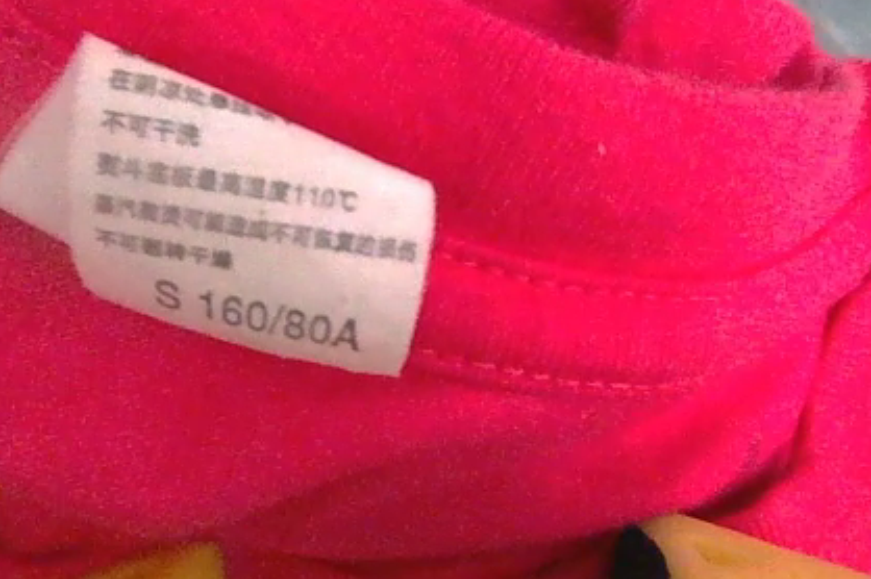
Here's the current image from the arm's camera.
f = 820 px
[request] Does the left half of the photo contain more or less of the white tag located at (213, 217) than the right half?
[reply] more
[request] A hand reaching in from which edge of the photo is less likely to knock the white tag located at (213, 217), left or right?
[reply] right
